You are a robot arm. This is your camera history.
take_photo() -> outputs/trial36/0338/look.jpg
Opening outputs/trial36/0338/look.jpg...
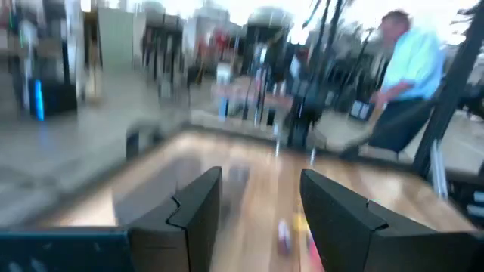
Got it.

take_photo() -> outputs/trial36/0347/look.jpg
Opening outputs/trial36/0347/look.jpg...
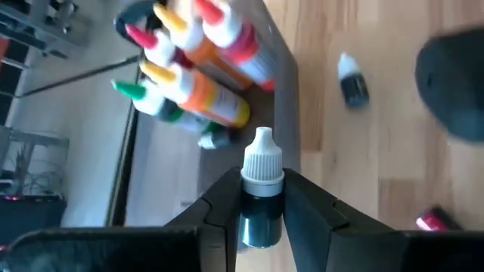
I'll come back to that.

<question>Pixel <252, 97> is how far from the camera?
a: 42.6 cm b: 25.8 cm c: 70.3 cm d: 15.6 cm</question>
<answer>b</answer>
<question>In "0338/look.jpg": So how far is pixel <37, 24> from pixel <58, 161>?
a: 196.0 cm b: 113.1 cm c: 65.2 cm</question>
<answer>a</answer>
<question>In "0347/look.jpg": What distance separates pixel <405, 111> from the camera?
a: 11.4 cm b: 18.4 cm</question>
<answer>b</answer>
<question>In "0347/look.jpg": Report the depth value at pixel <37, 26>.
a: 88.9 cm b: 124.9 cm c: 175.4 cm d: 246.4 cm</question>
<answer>d</answer>
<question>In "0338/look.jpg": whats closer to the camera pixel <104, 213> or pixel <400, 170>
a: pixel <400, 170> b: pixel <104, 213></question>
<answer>b</answer>
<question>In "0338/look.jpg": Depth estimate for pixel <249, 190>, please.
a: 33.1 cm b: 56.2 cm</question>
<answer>b</answer>
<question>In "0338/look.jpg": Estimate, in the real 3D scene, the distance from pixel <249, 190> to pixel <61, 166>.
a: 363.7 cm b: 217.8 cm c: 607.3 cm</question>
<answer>b</answer>
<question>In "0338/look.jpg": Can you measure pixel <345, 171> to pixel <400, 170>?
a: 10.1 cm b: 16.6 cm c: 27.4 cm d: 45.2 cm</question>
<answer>b</answer>
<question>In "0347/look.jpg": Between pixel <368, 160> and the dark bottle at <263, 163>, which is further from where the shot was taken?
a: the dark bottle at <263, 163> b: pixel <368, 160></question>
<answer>b</answer>
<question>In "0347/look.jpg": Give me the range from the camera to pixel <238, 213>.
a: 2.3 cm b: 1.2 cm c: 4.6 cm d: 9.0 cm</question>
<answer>d</answer>
